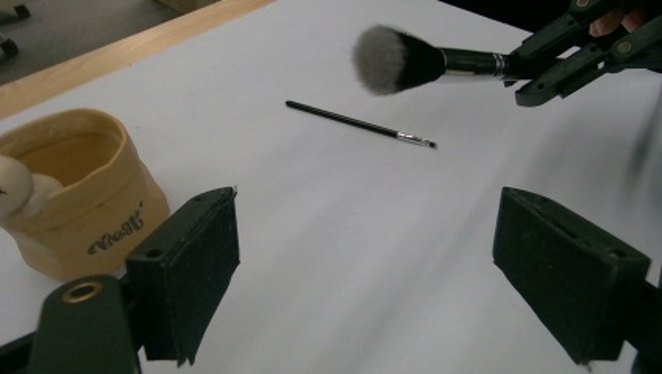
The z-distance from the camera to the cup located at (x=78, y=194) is 6.8 in.
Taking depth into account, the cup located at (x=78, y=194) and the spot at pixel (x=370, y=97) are 10.4 in apart.
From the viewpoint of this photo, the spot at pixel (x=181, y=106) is 12.9 in away.
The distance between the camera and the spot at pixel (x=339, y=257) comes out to 9.2 in.
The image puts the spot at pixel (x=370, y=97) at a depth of 13.8 in.
